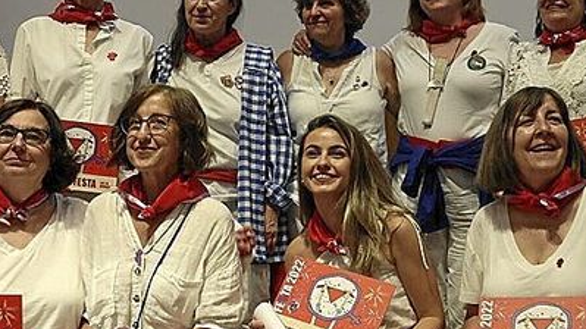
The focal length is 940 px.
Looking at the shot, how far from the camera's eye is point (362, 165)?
2531 mm

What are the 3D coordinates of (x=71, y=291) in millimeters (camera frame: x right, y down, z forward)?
(-568, 330, 2472)

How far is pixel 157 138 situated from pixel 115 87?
2.24 ft

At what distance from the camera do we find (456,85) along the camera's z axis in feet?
9.84

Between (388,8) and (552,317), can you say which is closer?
(552,317)

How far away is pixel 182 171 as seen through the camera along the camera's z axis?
8.34 feet

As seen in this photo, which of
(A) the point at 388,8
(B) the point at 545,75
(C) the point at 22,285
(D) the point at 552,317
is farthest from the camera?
(A) the point at 388,8

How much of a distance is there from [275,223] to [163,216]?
595 mm

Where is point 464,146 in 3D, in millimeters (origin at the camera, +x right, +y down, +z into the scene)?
(547, -59, 2959)

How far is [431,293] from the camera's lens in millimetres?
2462

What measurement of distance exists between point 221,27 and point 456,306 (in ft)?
3.88

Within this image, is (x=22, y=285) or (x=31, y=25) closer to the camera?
(x=22, y=285)

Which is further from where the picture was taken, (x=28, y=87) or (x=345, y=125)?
(x=28, y=87)

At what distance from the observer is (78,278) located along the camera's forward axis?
2.51m

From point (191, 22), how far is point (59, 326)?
113cm

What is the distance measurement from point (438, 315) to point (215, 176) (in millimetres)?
981

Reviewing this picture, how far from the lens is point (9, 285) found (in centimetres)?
246

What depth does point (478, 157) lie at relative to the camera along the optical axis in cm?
295

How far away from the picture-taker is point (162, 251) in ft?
8.08

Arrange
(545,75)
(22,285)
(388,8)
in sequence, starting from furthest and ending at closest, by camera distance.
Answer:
(388,8), (545,75), (22,285)

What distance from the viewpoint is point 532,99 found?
2316 mm

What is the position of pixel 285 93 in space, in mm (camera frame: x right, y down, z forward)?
(-21, -236, 3169)

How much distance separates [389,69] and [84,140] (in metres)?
1.02
